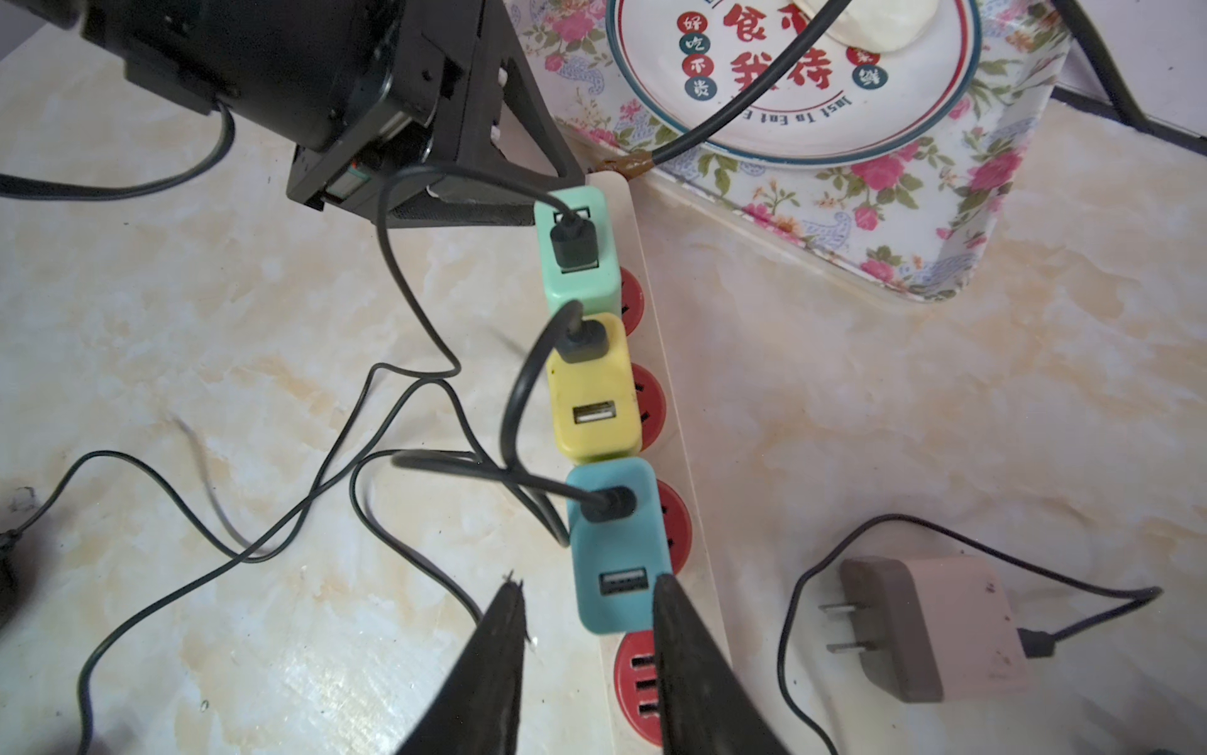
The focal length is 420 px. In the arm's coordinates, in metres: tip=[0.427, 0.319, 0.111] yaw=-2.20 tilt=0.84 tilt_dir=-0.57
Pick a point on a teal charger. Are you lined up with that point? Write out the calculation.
Teal charger: at (613, 543)
Where the gripper would land if lowered straight down: (594, 597)
Error right in the picture ≈ 0.005 m
Error up in the picture ≈ 0.012 m
Picture right, in the arm's axes = (cos(yaw), sin(yaw)) = (cos(-2.20), sin(-2.20)) = (-0.589, -0.808)
Picture up, in the arm's axes = (-sin(yaw), cos(yaw)) = (0.808, -0.589)
Move = error right × picture right + error up × picture up = 0.005 × (-0.589, -0.808) + 0.012 × (0.808, -0.589) = (0.007, -0.011) m
Goal = tip + move = (0.427, 0.319) + (0.007, -0.011) = (0.434, 0.308) m
Distance to move = √(0.007² + (-0.011)²) = 0.013 m
Lined up (within 0.02 m)? 0.013 < 0.02, so yes
